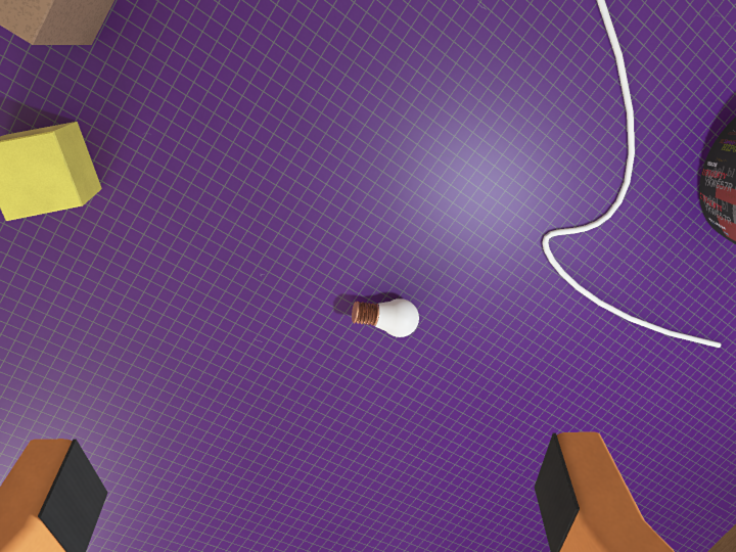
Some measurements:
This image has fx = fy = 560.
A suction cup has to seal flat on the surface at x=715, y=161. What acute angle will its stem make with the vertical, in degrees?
81
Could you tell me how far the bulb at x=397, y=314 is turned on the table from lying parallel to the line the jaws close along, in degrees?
13
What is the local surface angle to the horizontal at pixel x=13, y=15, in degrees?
0
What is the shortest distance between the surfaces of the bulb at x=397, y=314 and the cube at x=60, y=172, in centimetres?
18.6
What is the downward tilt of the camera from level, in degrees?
65
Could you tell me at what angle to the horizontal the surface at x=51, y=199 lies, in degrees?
0
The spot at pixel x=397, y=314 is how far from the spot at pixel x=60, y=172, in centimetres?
23.1
